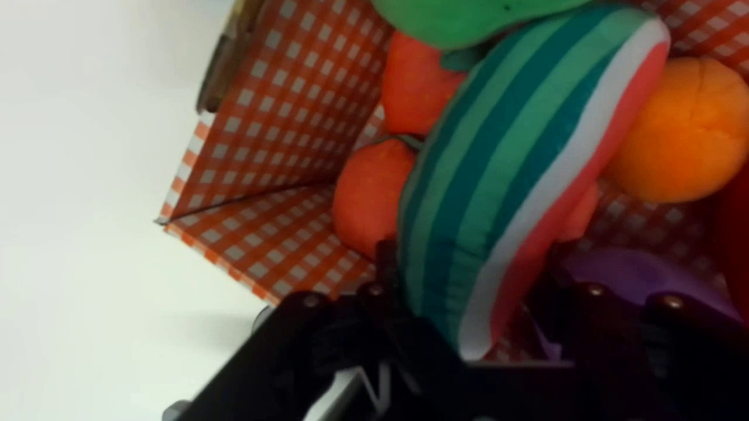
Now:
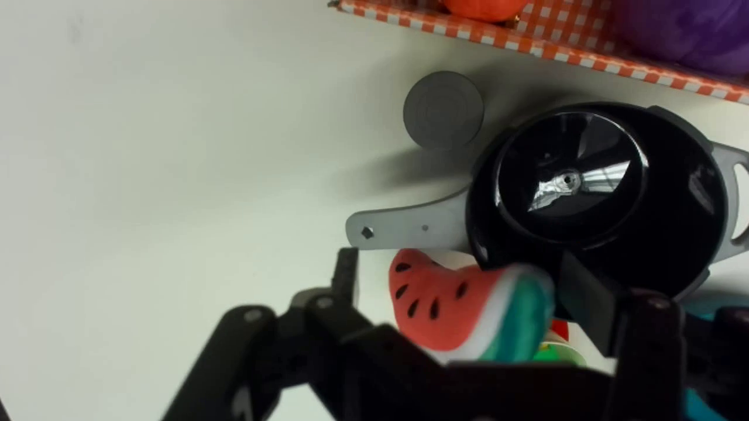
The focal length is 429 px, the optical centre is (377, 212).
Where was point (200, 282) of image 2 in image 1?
[44, 358]
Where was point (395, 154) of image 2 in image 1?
hidden
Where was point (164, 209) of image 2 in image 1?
[26, 271]
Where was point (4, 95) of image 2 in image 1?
out of view
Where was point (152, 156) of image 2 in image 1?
[28, 214]
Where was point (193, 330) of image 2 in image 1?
[25, 400]
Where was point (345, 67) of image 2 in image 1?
hidden
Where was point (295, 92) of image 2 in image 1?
hidden
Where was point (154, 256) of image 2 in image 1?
[5, 313]
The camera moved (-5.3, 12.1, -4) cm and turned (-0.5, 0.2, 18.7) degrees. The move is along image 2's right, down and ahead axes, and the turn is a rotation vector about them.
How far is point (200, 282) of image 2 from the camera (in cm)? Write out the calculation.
In image 1: (44, 358)
Lens distortion: small
With the camera's turn undone = (44, 358) rotated by (0.5, -0.2, -18.7) degrees = (107, 453)
Shift in y = 453 - 282 = 171 px
Pixels from centre = 453 - 212 = 241 px
Depth = (focal length * move down - pixels from centre * move ahead) / shift = (429 * 12.1 - 241 * (-4)) / 171 = (5190.9 - (-964)) / 171 = 6154.9 / 171 = 36.0 cm
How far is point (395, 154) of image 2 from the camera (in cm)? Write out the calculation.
In image 1: hidden, so can't triangulate
Depth by eye: about 30.2 cm
